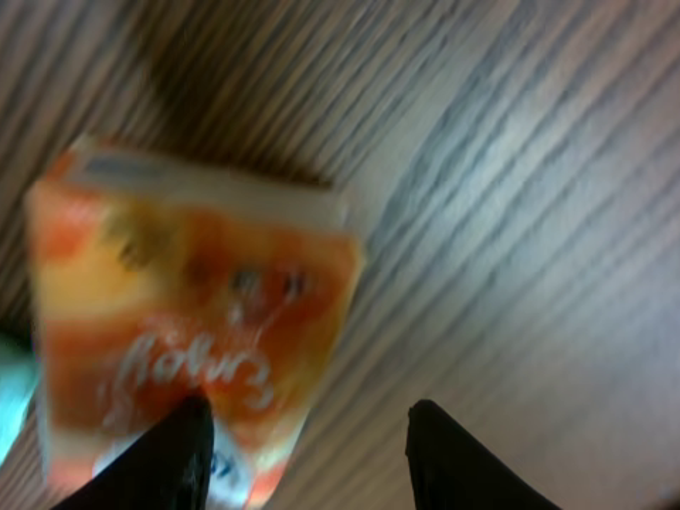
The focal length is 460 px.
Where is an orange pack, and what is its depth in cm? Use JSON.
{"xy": [191, 312], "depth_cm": 7.6}
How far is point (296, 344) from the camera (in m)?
0.08
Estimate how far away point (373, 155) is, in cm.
9.3
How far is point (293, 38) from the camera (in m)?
0.08
